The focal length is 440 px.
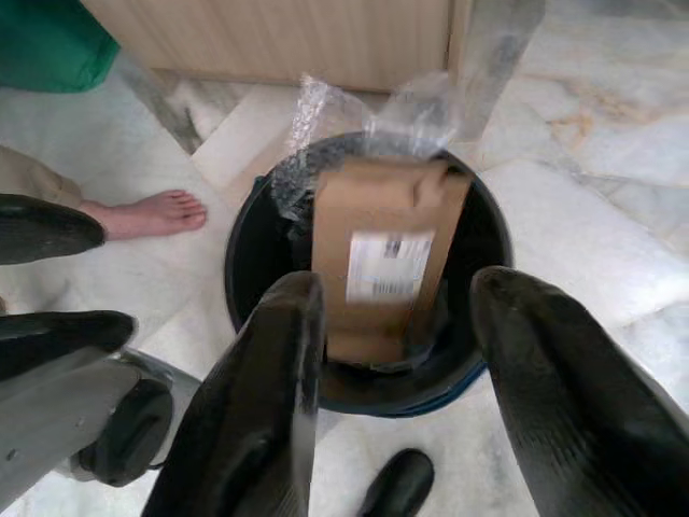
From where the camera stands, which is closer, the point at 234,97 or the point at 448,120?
the point at 448,120

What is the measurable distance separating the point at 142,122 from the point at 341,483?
2.584ft

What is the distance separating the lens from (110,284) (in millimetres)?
818

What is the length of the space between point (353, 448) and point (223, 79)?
2.283 ft

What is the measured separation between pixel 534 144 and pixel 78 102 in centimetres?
93.7

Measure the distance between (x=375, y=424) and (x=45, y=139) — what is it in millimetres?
894

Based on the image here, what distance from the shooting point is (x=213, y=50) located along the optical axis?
2.362 feet

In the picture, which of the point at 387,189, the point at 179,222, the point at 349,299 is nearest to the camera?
the point at 387,189

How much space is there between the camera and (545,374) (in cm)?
6.7

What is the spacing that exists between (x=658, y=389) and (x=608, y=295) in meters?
0.71

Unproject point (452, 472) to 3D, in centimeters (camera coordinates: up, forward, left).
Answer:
(-32.3, 63.5, -16.4)

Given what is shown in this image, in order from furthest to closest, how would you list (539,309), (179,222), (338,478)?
1. (179,222)
2. (338,478)
3. (539,309)

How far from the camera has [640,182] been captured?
27.42 inches

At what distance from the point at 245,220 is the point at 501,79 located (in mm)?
551

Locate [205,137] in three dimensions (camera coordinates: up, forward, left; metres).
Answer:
(0.230, 0.872, 0.273)

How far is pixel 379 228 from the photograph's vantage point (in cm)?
46.6

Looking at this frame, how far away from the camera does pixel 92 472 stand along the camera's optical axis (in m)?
0.31

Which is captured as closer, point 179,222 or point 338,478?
point 338,478

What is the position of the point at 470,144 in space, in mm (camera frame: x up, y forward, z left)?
(185, 750, -224)

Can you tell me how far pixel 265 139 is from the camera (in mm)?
844

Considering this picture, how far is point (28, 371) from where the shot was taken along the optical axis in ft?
0.41

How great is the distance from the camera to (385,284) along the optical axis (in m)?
0.52

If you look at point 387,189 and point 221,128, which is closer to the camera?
point 387,189
